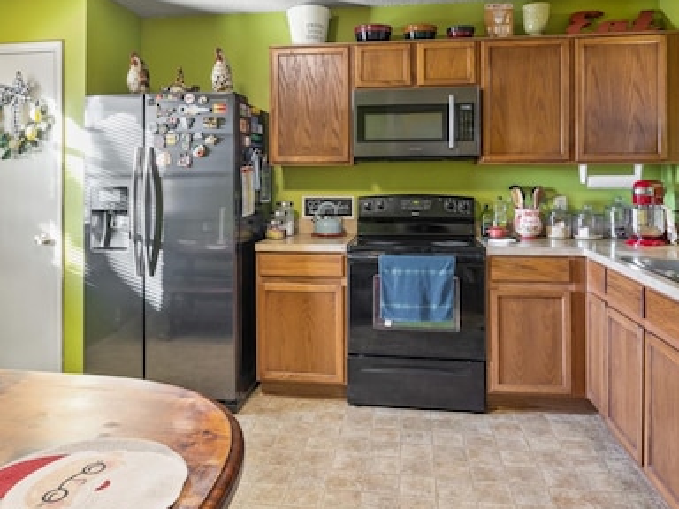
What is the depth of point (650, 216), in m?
3.084
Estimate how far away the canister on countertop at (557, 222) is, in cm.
342.0
